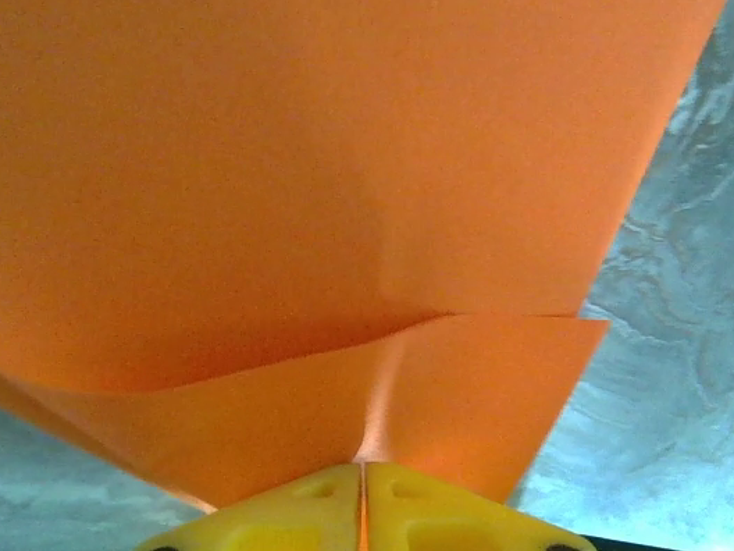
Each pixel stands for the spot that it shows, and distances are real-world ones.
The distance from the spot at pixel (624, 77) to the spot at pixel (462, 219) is 3.2cm.
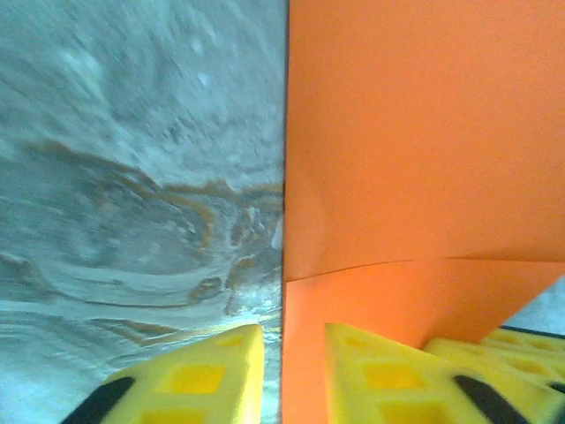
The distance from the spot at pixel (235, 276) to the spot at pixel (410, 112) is 6.7cm.
